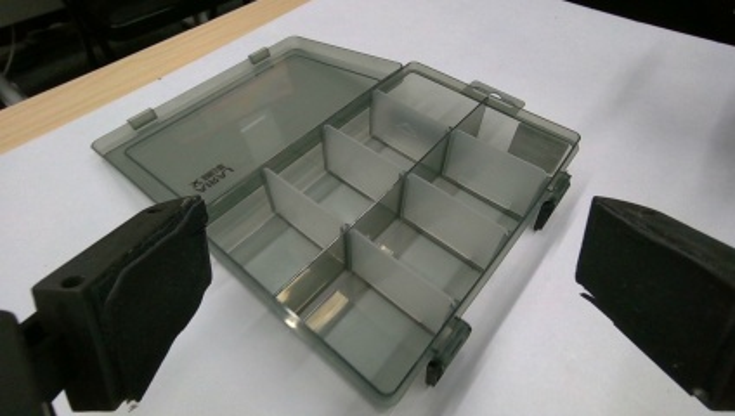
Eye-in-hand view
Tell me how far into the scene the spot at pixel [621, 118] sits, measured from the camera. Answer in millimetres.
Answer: 310mm.
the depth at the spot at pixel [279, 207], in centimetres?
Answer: 22.8cm.
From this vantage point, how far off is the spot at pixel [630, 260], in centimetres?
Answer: 7.6cm.
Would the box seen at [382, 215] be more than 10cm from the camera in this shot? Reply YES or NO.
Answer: YES.
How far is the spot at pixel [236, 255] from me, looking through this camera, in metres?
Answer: 0.222m.
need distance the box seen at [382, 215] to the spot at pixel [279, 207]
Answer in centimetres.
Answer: 6.3cm.
